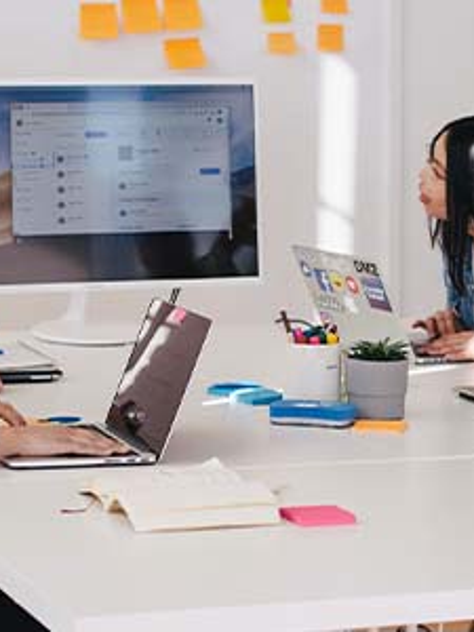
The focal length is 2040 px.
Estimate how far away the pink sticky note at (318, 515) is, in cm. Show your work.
Endpoints: (280, 515), (356, 515)
True span: about 7.7 cm
Apparent span = 356 - 280 = 76 px
Depth = focal length * true span / apparent span = 2040 * 7.7 / 76 = 206.7 cm
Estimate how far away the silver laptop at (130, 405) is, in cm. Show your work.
Endpoints: (195, 310), (49, 468)
True span: about 26.2 cm
Apparent span = sqrt((195 - 49)^2 + (468 - 310)^2) = 215 px
Depth = focal length * true span / apparent span = 2040 * 26.2 / 215 = 248.6 cm
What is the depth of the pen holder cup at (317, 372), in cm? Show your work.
Endpoints: (285, 372), (342, 372)
True span: about 8.2 cm
Apparent span = 342 - 285 = 57 px
Depth = focal length * true span / apparent span = 2040 * 8.2 / 57 = 293.5 cm
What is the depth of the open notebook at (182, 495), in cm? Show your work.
Endpoints: (95, 500), (272, 489)
True span: about 18.0 cm
Apparent span = sqrt((272 - 95)^2 + (500 - 489)^2) = 177 px
Depth = focal length * true span / apparent span = 2040 * 18.0 / 177 = 207.5 cm
